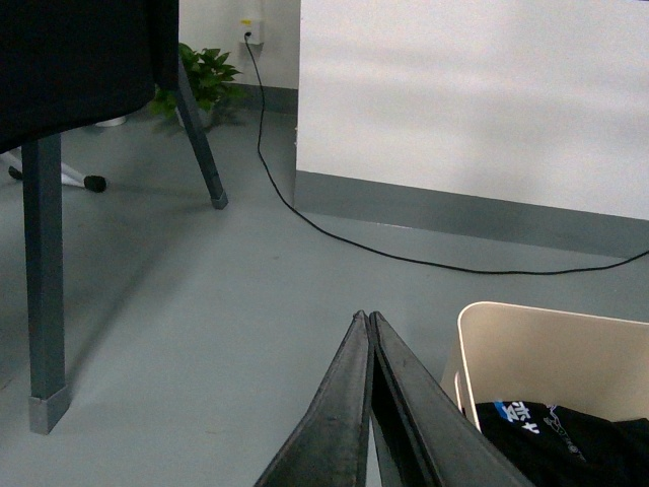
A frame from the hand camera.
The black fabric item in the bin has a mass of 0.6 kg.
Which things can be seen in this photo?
The view includes a potted plant, a black cable plugged in at the wall, grey legs beneath a dark surface, a cream bin holding black fabric, and the gripper's jaws.
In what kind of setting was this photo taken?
An indoor room with a smooth grey floor
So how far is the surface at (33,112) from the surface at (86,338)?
approximately 49.7cm
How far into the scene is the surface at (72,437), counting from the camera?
approximately 59.5cm
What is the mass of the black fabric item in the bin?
0.6 kg
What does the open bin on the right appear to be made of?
The bin appears to be made of plastic.
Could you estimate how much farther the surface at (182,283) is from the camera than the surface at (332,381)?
approximately 78.2cm
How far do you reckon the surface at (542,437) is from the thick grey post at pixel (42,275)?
approximately 71.7cm
